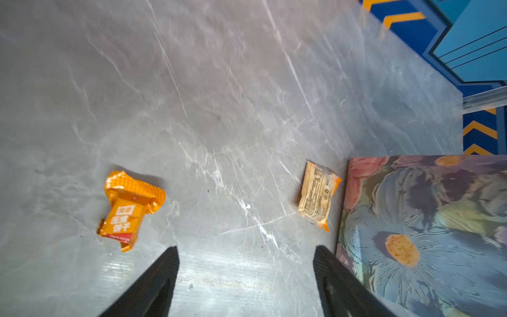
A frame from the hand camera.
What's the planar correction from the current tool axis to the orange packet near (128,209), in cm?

13.6 to the left, then 5.8 down

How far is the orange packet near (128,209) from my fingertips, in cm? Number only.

17.8

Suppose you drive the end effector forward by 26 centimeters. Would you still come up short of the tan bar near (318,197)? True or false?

False.

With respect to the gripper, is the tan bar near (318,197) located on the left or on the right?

right

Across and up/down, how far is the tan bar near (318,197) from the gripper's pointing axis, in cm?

12.9 to the right, then 11.5 down

